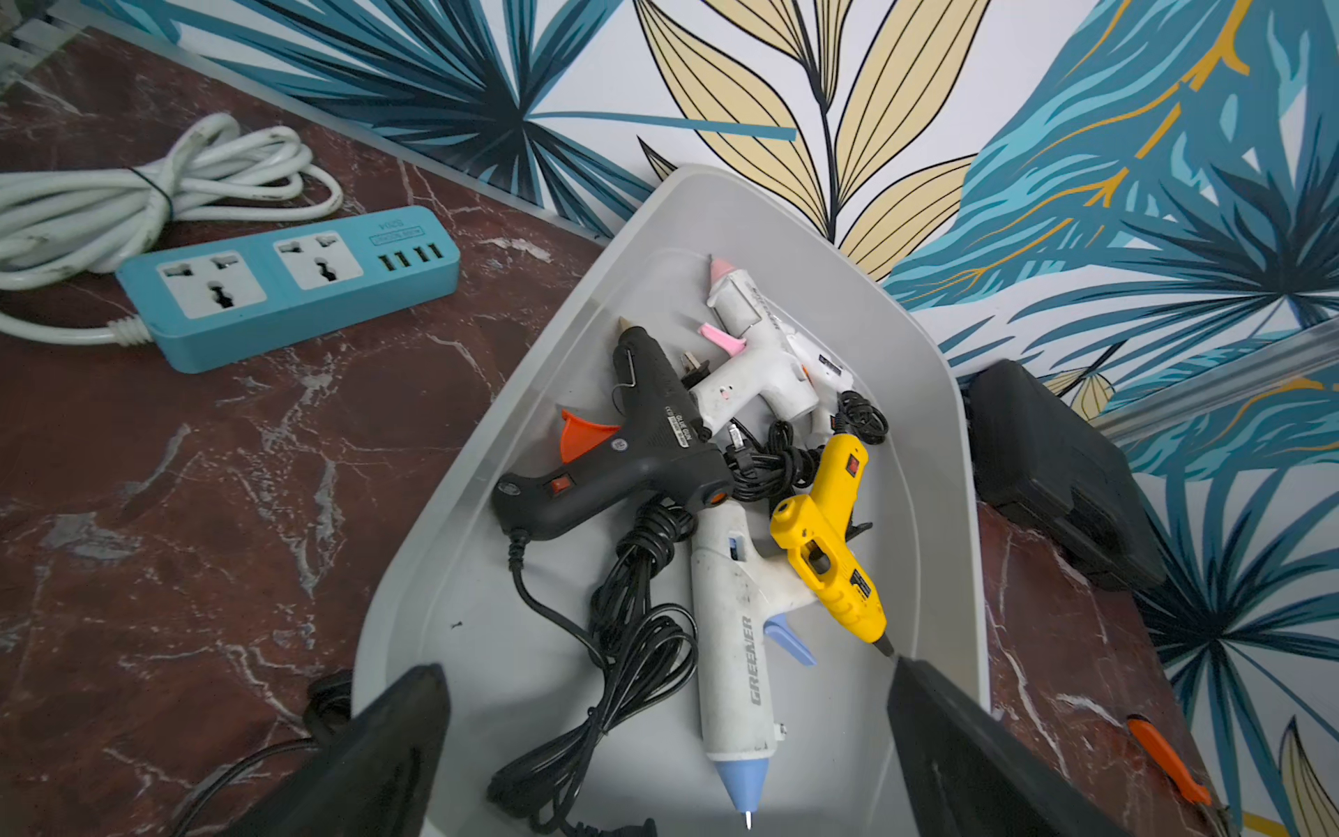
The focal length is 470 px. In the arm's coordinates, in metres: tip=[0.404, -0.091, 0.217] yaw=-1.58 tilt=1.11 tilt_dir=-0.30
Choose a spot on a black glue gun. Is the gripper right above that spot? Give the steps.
Black glue gun: pixel (657, 455)
Spot straight below the gripper: (483, 713)
Gap right in the picture ≈ 0.068 m
Gap up in the picture ≈ 0.128 m
Picture right, in the arm's axes = (cos(yaw), sin(yaw)) = (cos(-1.58), sin(-1.58)) = (-0.009, -1.000)
Picture up, in the arm's axes = (-sin(yaw), cos(yaw)) = (1.000, -0.009)
Move = gap right × picture right + gap up × picture up = 0.068 × (-0.009, -1.000) + 0.128 × (1.000, -0.009) = (0.127, -0.069) m
New position = tip + move = (0.404, -0.091) + (0.127, -0.069) = (0.531, -0.160) m
Length of the move = √(0.127² + (-0.069)²) = 0.145 m
Lined up (within 0.02 m)? 0.145 ≥ 0.02, so no
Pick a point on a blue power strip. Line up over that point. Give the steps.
Blue power strip: pixel (234, 298)
Spot straight below the gripper: (483, 713)
Gap right in the picture ≈ -0.164 m
Gap up in the picture ≈ 0.172 m
Picture right, in the arm's axes = (cos(yaw), sin(yaw)) = (cos(-1.58), sin(-1.58)) = (-0.009, -1.000)
Picture up, in the arm's axes = (-sin(yaw), cos(yaw)) = (1.000, -0.009)
Move = gap right × picture right + gap up × picture up = -0.164 × (-0.009, -1.000) + 0.172 × (1.000, -0.009) = (0.173, 0.162) m
New position = tip + move = (0.404, -0.091) + (0.173, 0.162) = (0.577, 0.071) m
Length of the move = √(0.173² + 0.162²) = 0.237 m
Lined up before moving (within 0.02 m)? 0.237 ≥ 0.02, so no
